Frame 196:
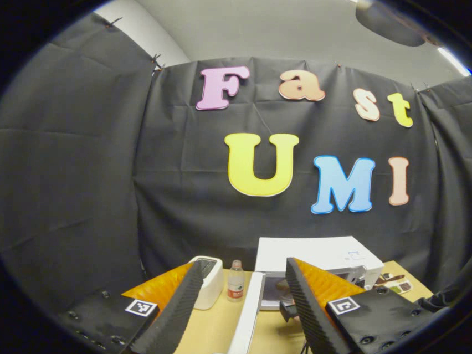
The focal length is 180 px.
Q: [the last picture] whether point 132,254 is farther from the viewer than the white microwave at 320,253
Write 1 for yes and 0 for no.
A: 1
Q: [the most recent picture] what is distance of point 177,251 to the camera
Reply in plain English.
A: 840 mm, roughly.
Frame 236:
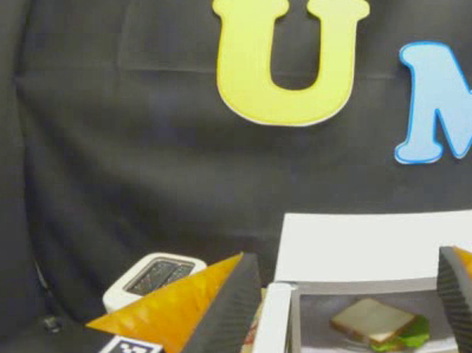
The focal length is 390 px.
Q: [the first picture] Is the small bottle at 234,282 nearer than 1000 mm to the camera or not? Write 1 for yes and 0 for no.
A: 1
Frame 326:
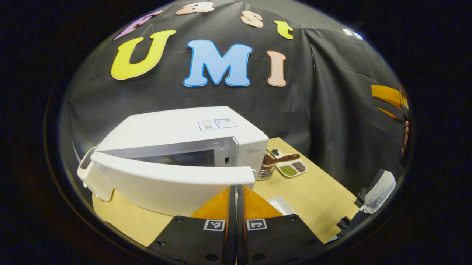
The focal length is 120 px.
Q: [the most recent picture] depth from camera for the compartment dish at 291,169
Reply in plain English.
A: The depth is 513 mm.
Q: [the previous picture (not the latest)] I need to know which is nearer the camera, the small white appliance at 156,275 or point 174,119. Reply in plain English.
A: Closer: the small white appliance at 156,275
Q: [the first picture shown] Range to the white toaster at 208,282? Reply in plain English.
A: It's 494 mm away.
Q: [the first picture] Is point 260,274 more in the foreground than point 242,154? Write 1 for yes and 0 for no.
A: 1
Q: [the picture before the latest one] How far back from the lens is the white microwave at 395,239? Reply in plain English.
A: Close to 598 mm.
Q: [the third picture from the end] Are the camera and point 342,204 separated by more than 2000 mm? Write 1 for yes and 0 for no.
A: 0
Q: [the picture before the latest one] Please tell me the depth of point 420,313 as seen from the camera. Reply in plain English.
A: About 645 mm from the camera.
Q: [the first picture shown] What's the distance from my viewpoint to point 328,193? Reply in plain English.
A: Depth: 775 mm.
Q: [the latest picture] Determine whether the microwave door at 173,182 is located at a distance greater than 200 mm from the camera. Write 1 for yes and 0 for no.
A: 0
